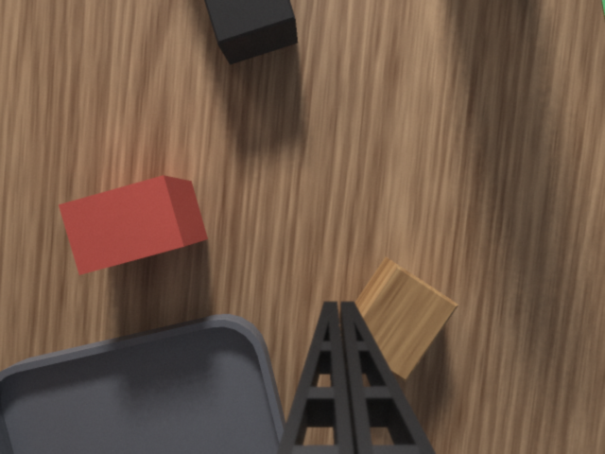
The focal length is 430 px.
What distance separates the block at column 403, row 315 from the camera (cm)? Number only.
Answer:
19.0
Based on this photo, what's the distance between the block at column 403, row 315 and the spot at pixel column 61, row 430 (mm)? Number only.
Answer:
186
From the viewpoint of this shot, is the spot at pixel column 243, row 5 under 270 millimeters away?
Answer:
Yes
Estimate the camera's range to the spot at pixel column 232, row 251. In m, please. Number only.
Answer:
0.220
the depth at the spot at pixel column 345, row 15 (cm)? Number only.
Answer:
21.3
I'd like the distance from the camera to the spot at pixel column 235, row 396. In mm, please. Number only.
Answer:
220
